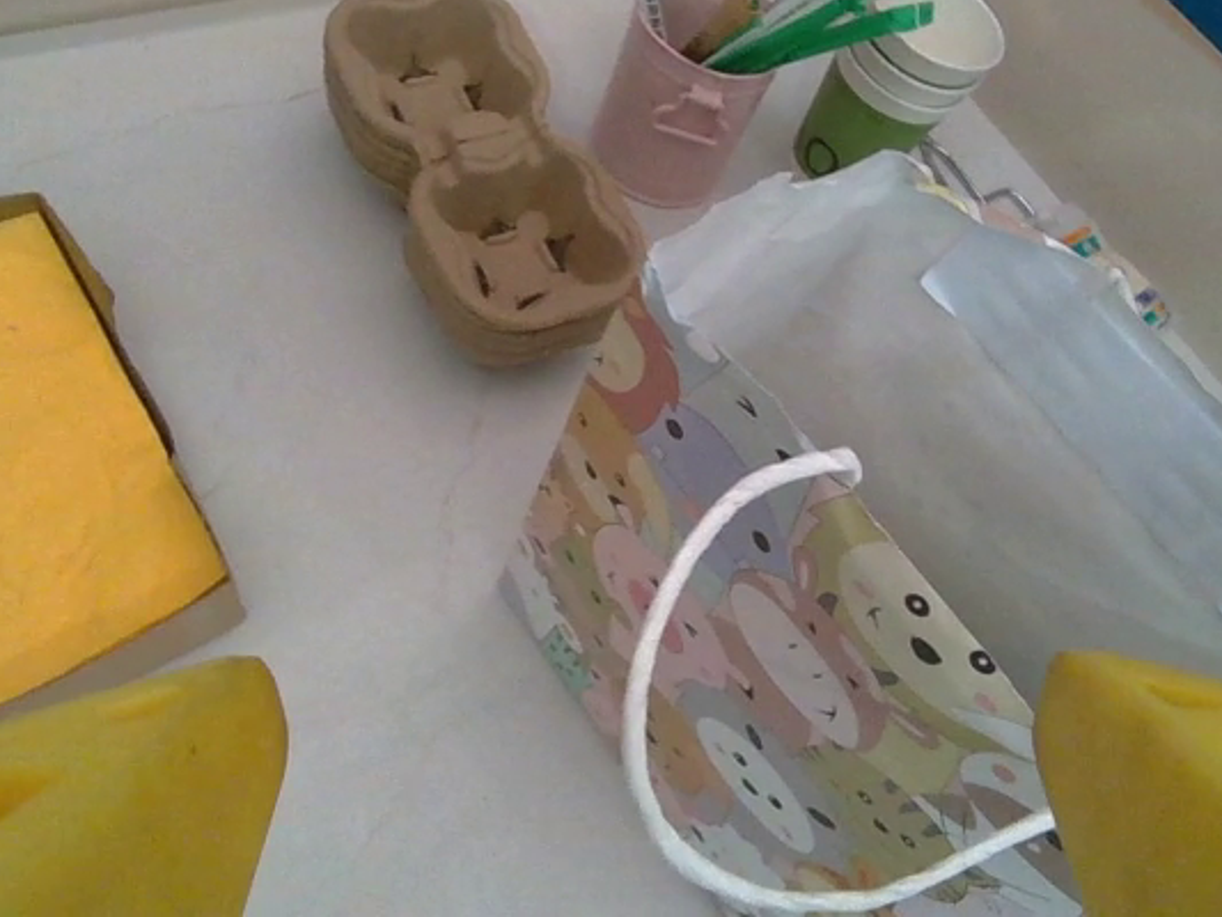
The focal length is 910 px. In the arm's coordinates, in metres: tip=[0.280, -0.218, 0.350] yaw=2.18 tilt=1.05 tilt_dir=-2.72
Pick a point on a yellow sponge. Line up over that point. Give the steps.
Yellow sponge: pixel (58, 537)
Going straight down, the gripper lands at: (406, 879)
Gap right in the image: about -0.157 m
Gap up in the image: about 0.117 m
Image right, in the arm's axes = (cos(yaw), sin(yaw)) = (cos(2.18), sin(2.18)) = (-0.572, 0.820)
Image up, in the arm's axes = (-sin(yaw), cos(yaw)) = (-0.820, -0.572)
Move = gap right * image right + gap up * image up = -0.157 * (-0.572, 0.820) + 0.117 * (-0.820, -0.572) = (-0.006, -0.196) m
New position = tip + move = (0.280, -0.218) + (-0.006, -0.196) = (0.274, -0.414) m
Length of the move = sqrt((-0.006)^2 + (-0.196)^2) = 0.196 m
Lined up already (within 0.02 m)? 0.196 >= 0.02, so no
